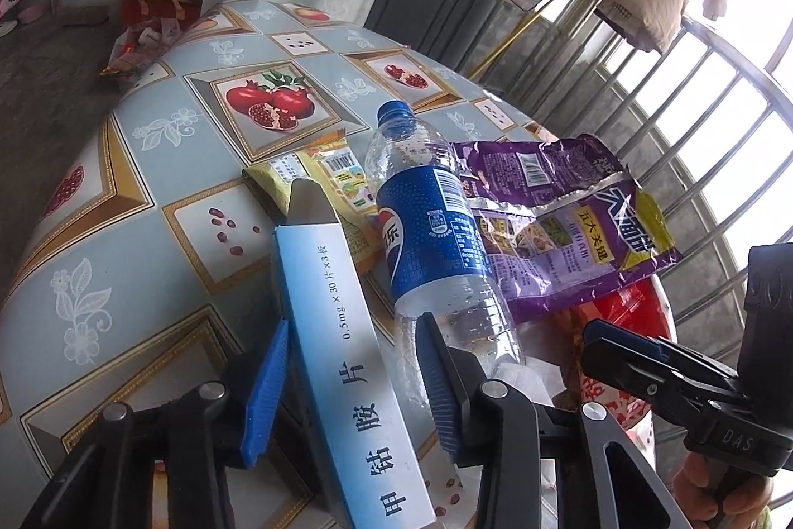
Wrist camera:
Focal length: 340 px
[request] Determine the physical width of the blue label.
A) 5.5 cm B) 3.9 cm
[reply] A) 5.5 cm
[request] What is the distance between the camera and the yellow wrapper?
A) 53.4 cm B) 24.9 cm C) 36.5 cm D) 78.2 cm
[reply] B) 24.9 cm
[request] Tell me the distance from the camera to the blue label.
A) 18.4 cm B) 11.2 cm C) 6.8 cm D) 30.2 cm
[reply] A) 18.4 cm
